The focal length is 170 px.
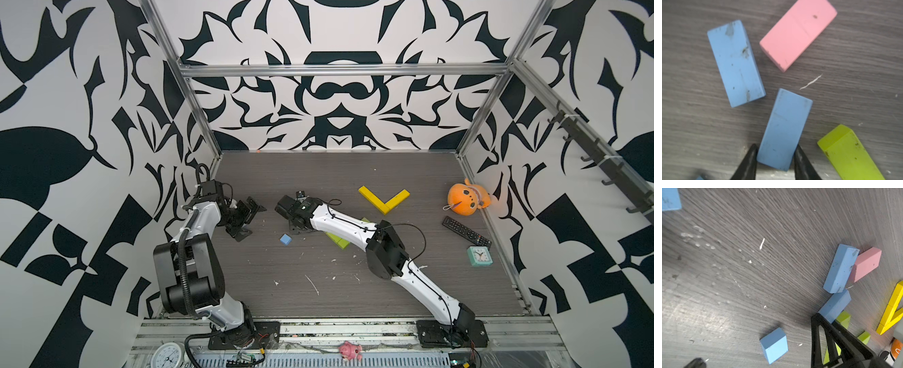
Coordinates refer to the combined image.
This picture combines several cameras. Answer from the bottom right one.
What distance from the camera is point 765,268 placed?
162 millimetres

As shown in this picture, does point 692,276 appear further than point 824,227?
No

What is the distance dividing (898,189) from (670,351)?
328 millimetres

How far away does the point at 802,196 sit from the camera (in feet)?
0.499

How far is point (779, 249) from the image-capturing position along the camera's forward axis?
0.162 metres

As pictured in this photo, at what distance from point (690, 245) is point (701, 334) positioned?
7.7 centimetres

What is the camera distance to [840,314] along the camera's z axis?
0.289 metres

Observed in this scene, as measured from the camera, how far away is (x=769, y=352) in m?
0.196

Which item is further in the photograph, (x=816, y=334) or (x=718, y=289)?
(x=816, y=334)

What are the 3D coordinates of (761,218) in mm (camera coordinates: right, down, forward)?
(-17, -46, 138)

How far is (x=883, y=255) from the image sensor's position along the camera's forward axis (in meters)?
0.302

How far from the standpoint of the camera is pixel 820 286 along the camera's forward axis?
0.746ft

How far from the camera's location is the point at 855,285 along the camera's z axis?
28.9 cm

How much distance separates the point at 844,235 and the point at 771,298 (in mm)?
116

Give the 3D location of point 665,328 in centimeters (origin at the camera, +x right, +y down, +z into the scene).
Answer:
(-8.9, 3.6, 13.2)

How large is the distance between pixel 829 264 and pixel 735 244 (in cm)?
12.8

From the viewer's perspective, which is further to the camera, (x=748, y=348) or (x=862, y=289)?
(x=862, y=289)

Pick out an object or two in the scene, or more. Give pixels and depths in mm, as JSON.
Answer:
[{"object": "small blue cube", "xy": [773, 345], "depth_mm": 197}]
